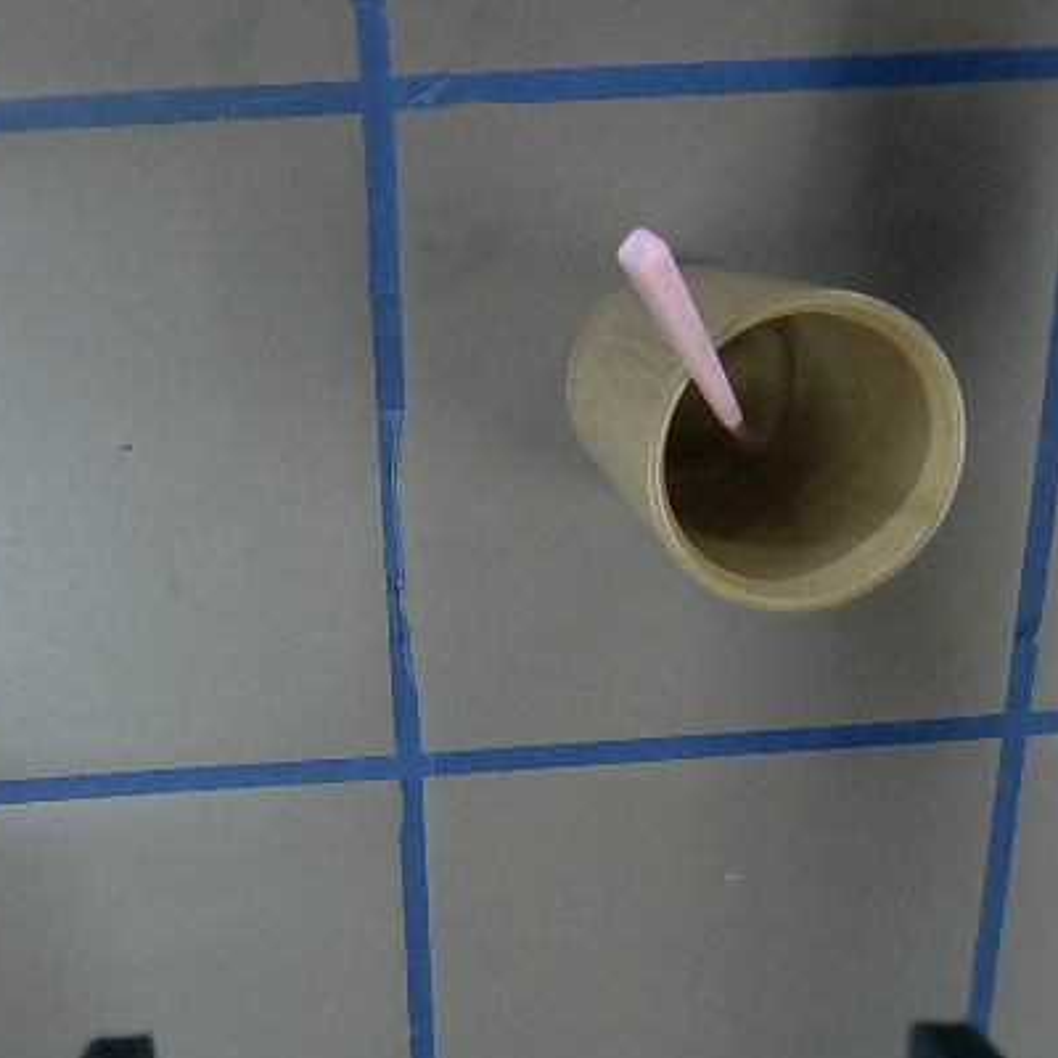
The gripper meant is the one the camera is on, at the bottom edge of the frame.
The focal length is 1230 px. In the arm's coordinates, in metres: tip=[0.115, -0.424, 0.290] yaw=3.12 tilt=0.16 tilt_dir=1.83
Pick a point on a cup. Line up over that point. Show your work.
Cup: at (789, 525)
Where the gripper would land: (428, 556)
Error right in the image ≈ 0.105 m
Error up in the image ≈ 0.023 m
Image right, in the arm's axes = (cos(yaw), sin(yaw)) = (cos(3.12), sin(3.12)) = (-1.000, 0.022)
Image up, in the arm's axes = (-sin(yaw), cos(yaw)) = (-0.022, -1.000)
Move = error right · image right + error up · image up = 0.105 · (-1.000, 0.022) + 0.023 · (-0.022, -1.000) = (-0.106, -0.021) m
New position = tip + move = (0.115, -0.424) + (-0.106, -0.021) = (0.009, -0.445) m
Distance to move = √((-0.106)² + (-0.021)²) = 0.108 m
Lined up to begin with (within 0.02 m)? 0.108 ≥ 0.02, so no
